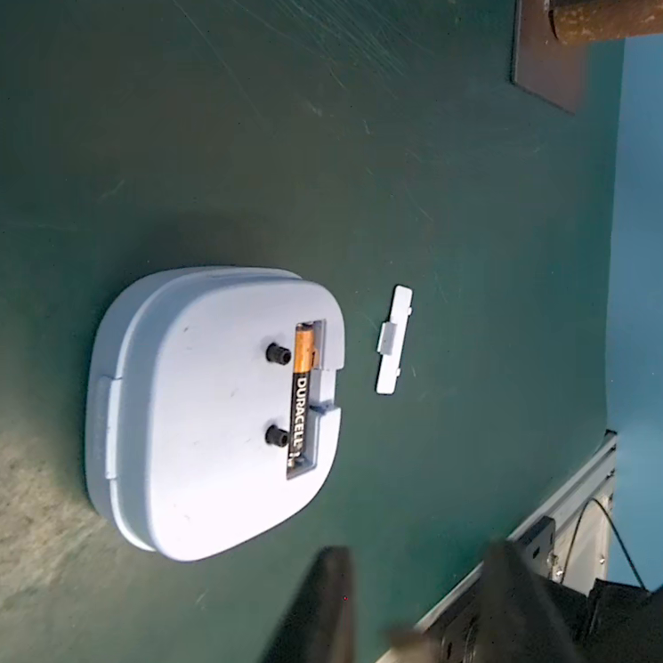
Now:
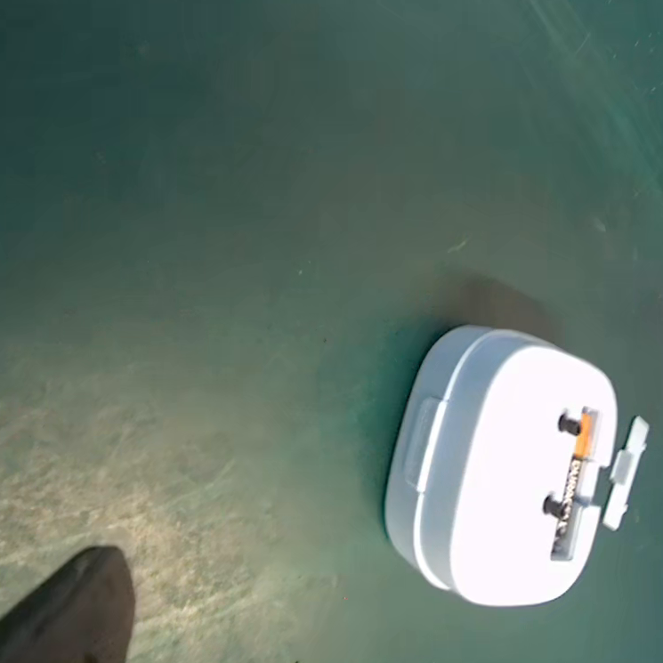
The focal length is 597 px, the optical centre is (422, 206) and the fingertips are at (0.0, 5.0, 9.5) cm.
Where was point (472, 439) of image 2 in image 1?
[152, 414]
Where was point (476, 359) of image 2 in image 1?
[146, 323]
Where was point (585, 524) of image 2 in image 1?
[325, 430]
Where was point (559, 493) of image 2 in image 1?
[284, 418]
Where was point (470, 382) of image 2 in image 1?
[140, 352]
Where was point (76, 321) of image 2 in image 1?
out of view
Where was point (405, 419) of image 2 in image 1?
[87, 402]
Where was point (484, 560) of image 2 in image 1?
[201, 516]
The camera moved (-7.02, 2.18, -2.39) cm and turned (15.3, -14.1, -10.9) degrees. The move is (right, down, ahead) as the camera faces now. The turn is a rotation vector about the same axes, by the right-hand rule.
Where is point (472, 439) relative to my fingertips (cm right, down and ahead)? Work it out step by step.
Same point in image 1: (152, 414)
Lens distortion: small
With the camera's turn undone = (152, 414) rotated by (-15.3, 14.1, 10.9) degrees = (243, 540)
Disparity in x = 243 - 472 = -229 px
Pixels from centre = 243 - 422 = -179 px
Depth = (focal length * move right - pixels from centre * move ahead) / disparity = (597 * (-7.02) - (-179) * (-2.39)) / (-229) = (-4190.94 - 427.81) / (-229) = -4618.75 / (-229) = 20.2 cm
Right of the camera ≈ 1.7 cm
Down from the camera ≈ 7.3 cm
Offset = (right, down, depth) - fingertips = (1.7, 7.3, 20.2) - (0.0, 5.0, 9.5) = (1.7, 2.3, 10.7) cm
Is that point where the fingertips would close? no
